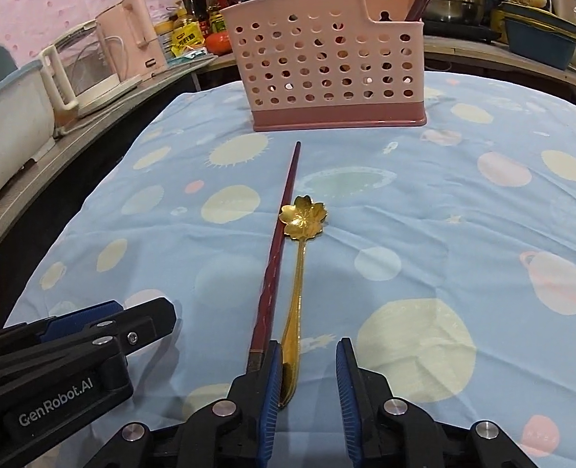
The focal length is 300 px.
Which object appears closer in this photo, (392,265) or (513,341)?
(513,341)

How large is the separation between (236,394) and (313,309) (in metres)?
0.069

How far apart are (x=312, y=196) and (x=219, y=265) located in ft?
0.259

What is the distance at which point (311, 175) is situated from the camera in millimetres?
230

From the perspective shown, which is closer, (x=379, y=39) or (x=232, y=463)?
(x=232, y=463)

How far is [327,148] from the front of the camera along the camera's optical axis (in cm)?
25.6

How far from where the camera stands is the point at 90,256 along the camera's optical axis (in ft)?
0.744

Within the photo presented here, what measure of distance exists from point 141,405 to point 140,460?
8.7 centimetres

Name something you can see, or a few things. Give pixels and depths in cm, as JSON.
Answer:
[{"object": "flower-shaped bowl", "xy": [298, 285], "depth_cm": 15.5}, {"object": "long dark red chopstick", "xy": [277, 251], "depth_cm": 17.5}]

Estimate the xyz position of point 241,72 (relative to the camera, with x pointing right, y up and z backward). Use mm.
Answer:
(-51, 171, -285)

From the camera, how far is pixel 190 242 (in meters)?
0.202

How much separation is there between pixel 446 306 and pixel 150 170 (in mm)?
323

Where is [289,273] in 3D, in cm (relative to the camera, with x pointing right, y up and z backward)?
(0.1, -2.1, -16.3)

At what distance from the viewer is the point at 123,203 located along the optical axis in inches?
10.98

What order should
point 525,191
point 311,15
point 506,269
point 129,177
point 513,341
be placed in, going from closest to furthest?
point 513,341 < point 506,269 < point 525,191 < point 311,15 < point 129,177

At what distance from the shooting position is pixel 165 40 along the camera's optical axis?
31.07 inches

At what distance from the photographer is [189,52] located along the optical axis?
0.727 m

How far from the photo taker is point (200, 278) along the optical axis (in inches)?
6.90
